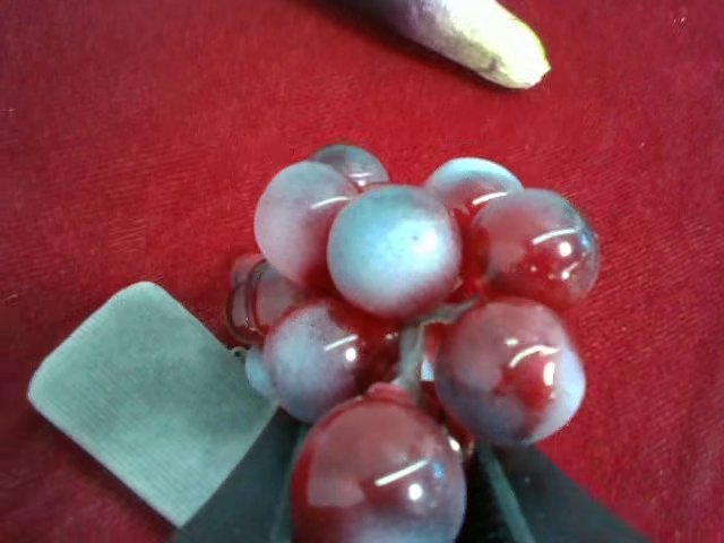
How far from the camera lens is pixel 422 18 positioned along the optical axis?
30.6 cm

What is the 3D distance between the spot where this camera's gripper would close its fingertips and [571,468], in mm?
184

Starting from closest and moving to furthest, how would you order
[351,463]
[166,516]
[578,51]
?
[351,463] → [166,516] → [578,51]

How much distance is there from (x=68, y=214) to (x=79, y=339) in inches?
2.48

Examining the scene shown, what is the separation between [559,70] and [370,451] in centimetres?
30.3

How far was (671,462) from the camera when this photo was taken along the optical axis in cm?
28.8

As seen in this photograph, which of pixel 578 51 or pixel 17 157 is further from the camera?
pixel 578 51

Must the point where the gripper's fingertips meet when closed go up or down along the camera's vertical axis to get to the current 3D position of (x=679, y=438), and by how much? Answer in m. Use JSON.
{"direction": "down", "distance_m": 0.041}

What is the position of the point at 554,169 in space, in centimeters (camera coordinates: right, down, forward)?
(8.8, -4.8, 32.2)

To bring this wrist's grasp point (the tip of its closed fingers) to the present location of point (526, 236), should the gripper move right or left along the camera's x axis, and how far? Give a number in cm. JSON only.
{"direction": "right", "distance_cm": 1.8}

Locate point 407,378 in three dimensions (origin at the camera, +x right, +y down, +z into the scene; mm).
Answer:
(6, 14, 95)

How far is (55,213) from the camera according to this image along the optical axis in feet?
0.881

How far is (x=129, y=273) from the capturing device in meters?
0.267

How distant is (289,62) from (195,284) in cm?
11.2

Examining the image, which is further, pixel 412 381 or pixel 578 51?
pixel 578 51

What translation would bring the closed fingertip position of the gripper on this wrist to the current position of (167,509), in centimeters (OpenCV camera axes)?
(-6.6, 4.7, 10.0)

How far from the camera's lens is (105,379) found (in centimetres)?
22.7

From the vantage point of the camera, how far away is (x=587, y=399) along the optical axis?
28.9 centimetres

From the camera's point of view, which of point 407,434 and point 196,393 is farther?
point 196,393

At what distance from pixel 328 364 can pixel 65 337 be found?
19.2 centimetres

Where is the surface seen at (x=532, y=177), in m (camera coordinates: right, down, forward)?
(0.077, -0.044, 0.318)

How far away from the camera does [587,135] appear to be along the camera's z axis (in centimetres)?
33.2

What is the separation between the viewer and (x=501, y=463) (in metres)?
0.092

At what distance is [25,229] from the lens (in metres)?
0.264

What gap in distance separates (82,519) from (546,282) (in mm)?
206

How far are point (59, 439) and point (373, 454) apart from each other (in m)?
0.201

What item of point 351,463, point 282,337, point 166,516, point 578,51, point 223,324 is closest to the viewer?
point 351,463
